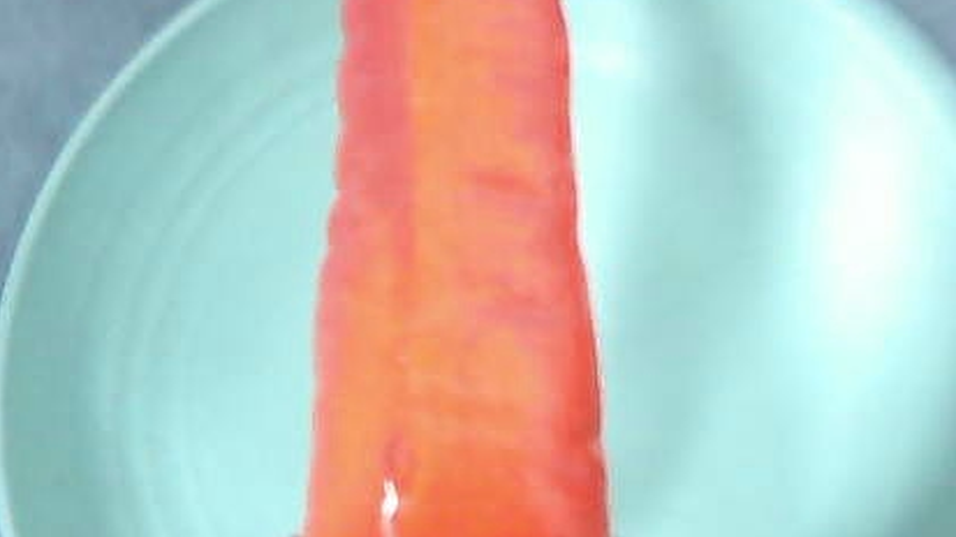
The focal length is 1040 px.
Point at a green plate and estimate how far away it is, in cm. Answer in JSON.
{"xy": [834, 346], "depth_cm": 21.0}
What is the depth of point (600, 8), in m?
0.23
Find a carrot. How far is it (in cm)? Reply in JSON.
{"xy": [457, 526], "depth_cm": 11.0}
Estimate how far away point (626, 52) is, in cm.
23.4
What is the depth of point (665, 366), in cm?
22.0
